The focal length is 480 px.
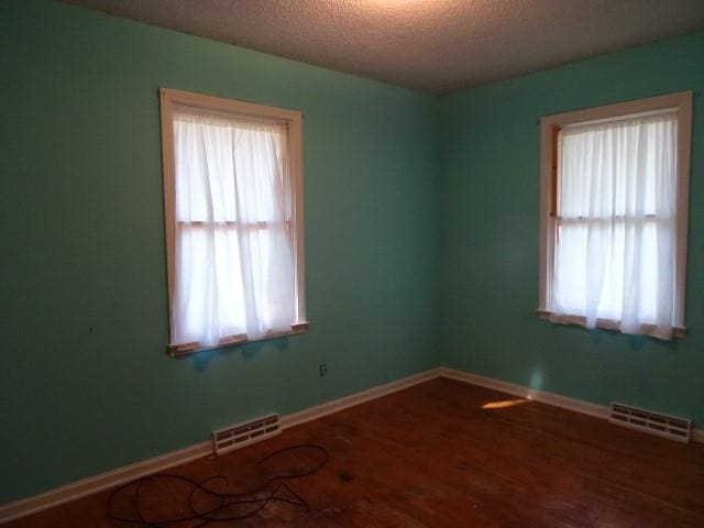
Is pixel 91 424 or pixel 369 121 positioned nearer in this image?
pixel 91 424

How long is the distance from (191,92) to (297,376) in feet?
6.98

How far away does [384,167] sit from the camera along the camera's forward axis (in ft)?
13.9

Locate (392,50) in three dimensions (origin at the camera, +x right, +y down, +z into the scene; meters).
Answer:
(0.28, -1.51, 3.39)

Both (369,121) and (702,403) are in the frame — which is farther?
(369,121)

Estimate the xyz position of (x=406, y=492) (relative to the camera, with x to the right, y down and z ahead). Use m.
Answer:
(0.31, 1.29, 2.71)

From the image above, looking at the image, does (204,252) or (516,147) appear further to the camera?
(516,147)

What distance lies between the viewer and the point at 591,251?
3.63 metres

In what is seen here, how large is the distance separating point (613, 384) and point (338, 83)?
3152mm

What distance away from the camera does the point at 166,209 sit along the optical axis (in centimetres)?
295

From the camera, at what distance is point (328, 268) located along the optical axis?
385cm

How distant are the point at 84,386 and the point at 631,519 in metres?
2.99

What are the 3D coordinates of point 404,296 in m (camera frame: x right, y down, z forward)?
(0.49, 0.30, 4.47)

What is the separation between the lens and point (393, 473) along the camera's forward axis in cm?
292

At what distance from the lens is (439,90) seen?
14.8 ft

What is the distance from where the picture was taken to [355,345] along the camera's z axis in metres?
4.08

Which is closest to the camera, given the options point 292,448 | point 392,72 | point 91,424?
point 91,424

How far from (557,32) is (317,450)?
317 cm

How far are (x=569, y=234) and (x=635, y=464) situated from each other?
170cm

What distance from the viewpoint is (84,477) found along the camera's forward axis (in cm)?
272

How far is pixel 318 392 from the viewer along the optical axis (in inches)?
150

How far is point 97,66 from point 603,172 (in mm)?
3422

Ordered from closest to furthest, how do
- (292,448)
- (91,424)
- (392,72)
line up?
(91,424) < (292,448) < (392,72)
